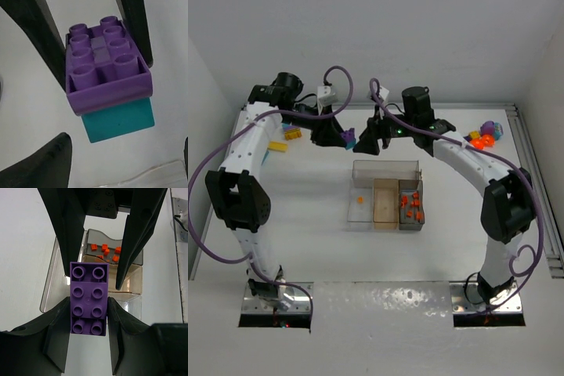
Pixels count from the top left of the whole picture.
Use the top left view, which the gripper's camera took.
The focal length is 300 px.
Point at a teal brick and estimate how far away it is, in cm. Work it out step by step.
Location: (119, 119)
Edge pixels: (86, 129), (152, 111)
Apparent span = √((152 - 86)² + (129 - 111)²) = 68 px
Physical span ≈ 2.9 cm
Distance from the camera = focal length · physical span / apparent span = 300 · 2.9 / 68 = 12.8 cm
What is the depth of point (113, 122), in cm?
12.5
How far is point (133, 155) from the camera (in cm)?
40.8
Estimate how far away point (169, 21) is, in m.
0.476
